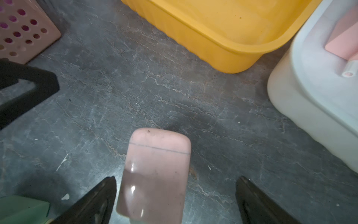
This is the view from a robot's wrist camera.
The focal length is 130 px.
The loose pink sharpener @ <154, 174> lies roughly 1.7 cm from the fingertips.
